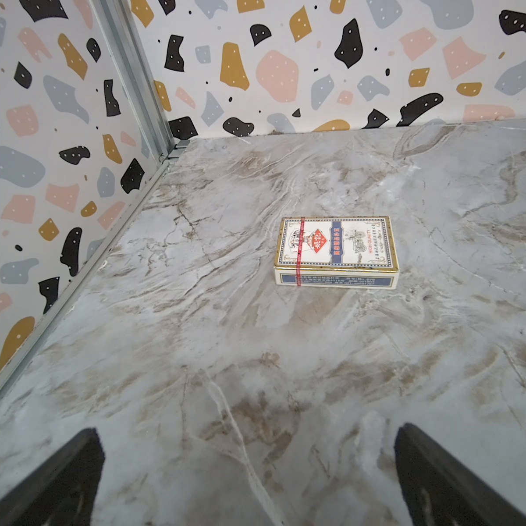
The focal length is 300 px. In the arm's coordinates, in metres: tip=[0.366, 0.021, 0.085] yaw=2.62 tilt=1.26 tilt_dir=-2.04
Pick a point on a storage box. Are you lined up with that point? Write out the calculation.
Storage box: at (330, 250)
Where the gripper would land, going straight down: (272, 494)
Gap right in the picture ~ 0.054 m
Gap up in the picture ~ 0.138 m
Picture right, in the arm's axes = (cos(yaw), sin(yaw)) = (cos(2.62), sin(2.62)) = (-0.867, 0.498)
Picture up, in the arm's axes = (-sin(yaw), cos(yaw)) = (-0.498, -0.867)
Move = gap right * picture right + gap up * picture up = 0.054 * (-0.867, 0.498) + 0.138 * (-0.498, -0.867) = (-0.116, -0.093) m
Target = tip + move = (0.366, 0.021) + (-0.116, -0.093) = (0.250, -0.072) m
Distance to move = sqrt((-0.116)**2 + (-0.093)**2) = 0.149 m
Lined up (within 0.02 m)? 0.149 >= 0.02, so no
